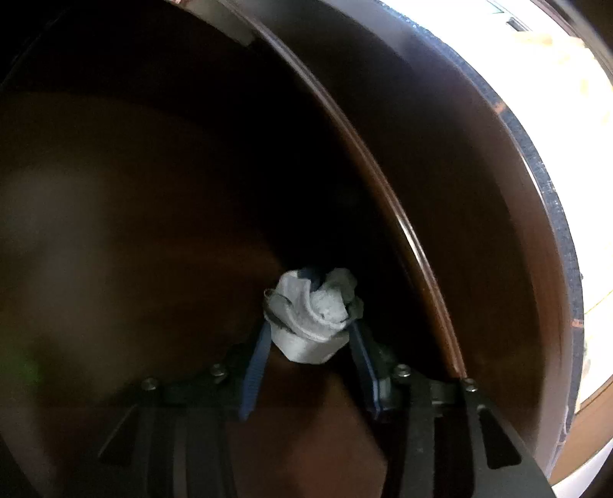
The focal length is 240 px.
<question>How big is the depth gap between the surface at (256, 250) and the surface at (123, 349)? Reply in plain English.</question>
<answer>0.117 m, approximately.</answer>
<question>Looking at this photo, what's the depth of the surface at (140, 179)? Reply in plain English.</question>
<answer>The depth is 0.118 m.</answer>
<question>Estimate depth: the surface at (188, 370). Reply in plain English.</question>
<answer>The surface at (188, 370) sits about 0.108 m away.</answer>
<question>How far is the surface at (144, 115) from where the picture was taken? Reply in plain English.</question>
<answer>Depth: 0.127 m.</answer>
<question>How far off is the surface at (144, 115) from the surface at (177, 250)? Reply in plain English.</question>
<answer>It comes to 0.123 m.</answer>
